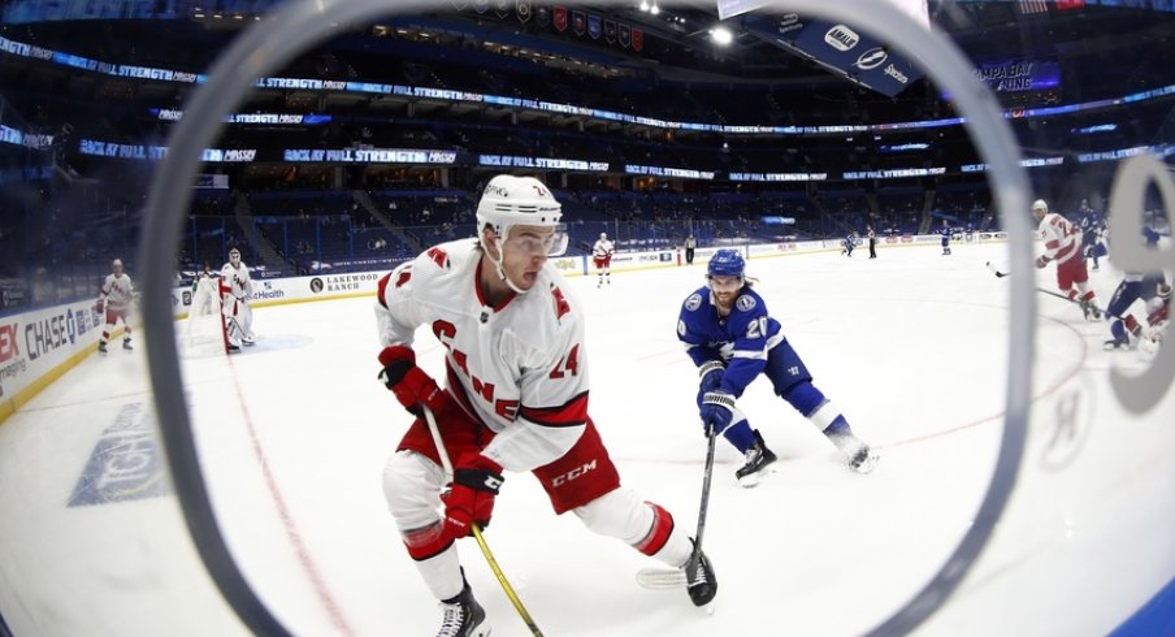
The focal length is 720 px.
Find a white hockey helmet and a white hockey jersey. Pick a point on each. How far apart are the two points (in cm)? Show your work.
White hockey helmet: pixel (520, 208), depth ≈ 245.1 cm
White hockey jersey: pixel (495, 351), depth ≈ 269.6 cm
Gap in the image plane ≈ 51.0 cm
Depth gap = 269.6 − 245.1 = 24.5 cm
Total distance = √(gap in the image plane² + depth gap²) = √(51.0² + 24.5²) = 56.6 cm
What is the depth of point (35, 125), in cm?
187.7
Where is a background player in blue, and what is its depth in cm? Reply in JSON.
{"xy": [745, 356], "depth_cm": 414.9}
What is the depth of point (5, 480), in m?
1.931
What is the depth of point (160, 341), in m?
1.303
